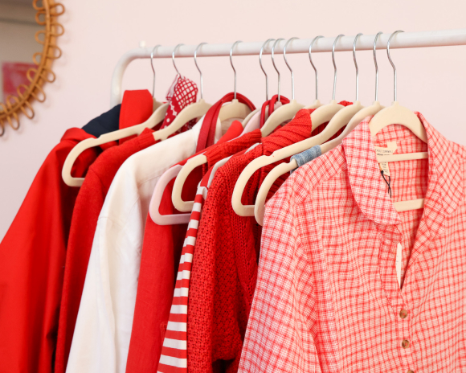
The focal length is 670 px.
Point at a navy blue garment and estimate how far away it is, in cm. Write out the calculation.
Position in the image: (104, 122)
Edge pixels: (87, 133), (120, 108)
Span in pixels = √((120 - 87)² + (133 - 108)²) = 41 px
True span ≈ 8.1 cm
Distance = focal length × true span / span in pixels = 670 × 8.1 / 41 = 132.4 cm
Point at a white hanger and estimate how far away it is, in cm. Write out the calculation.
Position in the image: (324, 146)
Edge pixels: (254, 214), (381, 32)
Span in pixels = √((381 - 254)² + (214 - 32)²) = 222 px
True span ≈ 30.7 cm
Distance = focal length × true span / span in pixels = 670 × 30.7 / 222 = 92.7 cm
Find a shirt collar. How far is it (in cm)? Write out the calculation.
Position in the image: (377, 186)
Edge pixels: (348, 170), (462, 179)
Span in pixels = √((462 - 348)² + (179 - 170)²) = 114 px
True span ≈ 16.0 cm
Distance = focal length × true span / span in pixels = 670 × 16.0 / 114 = 94.0 cm
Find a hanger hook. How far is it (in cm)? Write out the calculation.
Position in the image: (392, 63)
Edge pixels: (391, 34), (394, 101)
Span in pixels = √((394 - 391)² + (101 - 34)²) = 67 px
True span ≈ 10.4 cm
Distance = focal length × true span / span in pixels = 670 × 10.4 / 67 = 104.0 cm
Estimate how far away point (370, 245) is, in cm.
98.2
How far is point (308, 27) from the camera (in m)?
1.735
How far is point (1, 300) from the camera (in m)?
1.144
